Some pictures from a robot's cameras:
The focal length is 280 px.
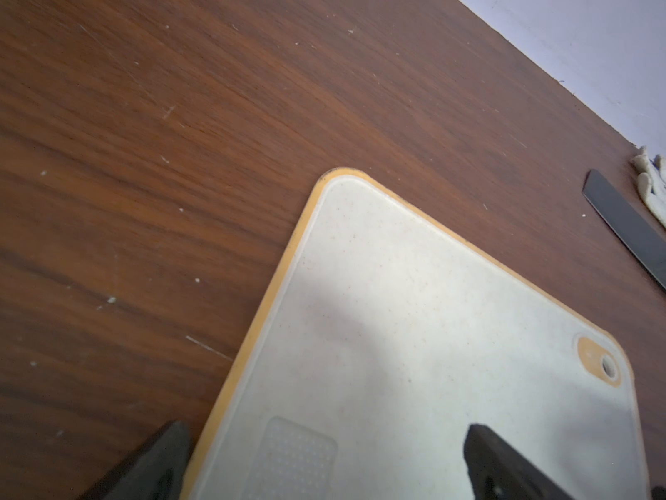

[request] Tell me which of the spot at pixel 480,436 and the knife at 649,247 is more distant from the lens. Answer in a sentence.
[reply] My answer is the knife at 649,247.
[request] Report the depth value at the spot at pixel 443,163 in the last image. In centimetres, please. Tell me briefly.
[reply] 21.5 centimeters from the camera.
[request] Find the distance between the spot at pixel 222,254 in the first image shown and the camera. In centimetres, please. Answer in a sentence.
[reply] The depth is 12.2 centimeters.
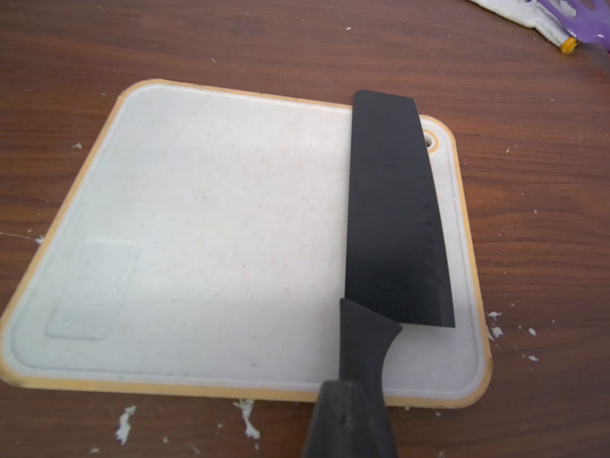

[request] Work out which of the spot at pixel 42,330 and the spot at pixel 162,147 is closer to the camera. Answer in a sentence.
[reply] Pretty sure it's the spot at pixel 42,330.
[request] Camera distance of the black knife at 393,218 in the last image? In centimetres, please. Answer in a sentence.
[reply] It's 19.2 centimeters away.
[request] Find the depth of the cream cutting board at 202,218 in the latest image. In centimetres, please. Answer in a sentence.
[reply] The camera is 18.9 centimeters from the cream cutting board at 202,218 in the latest image.
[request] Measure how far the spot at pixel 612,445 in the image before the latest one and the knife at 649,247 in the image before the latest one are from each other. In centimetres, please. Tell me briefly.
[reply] approx 24.5 centimeters
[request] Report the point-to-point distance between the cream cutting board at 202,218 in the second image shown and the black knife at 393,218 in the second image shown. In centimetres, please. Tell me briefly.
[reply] Roughly 13.0 centimeters in a straight line.
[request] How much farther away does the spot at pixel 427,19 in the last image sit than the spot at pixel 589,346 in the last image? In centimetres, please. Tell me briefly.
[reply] Something like 16.0 centimeters.
